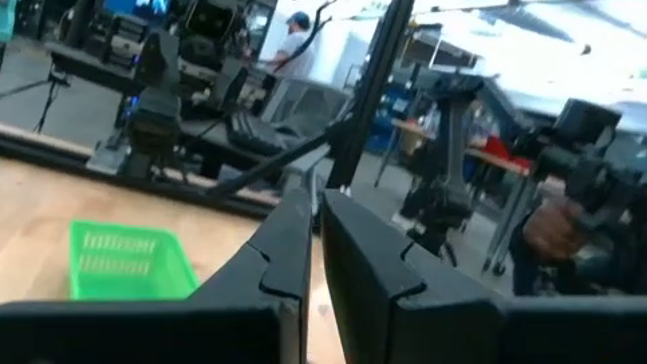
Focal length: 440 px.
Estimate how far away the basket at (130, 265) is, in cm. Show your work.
Real size: about 12.3 cm
Edge pixels: (70, 260), (188, 262)
Size in pixels = sqrt((188 - 70)^2 + (262 - 260)^2) = 118 px
Depth = focal length * real size / size in pixels = 440 * 12.3 / 118 = 45.9 cm
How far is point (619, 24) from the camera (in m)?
4.302
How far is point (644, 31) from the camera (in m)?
4.220
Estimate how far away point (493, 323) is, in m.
0.037
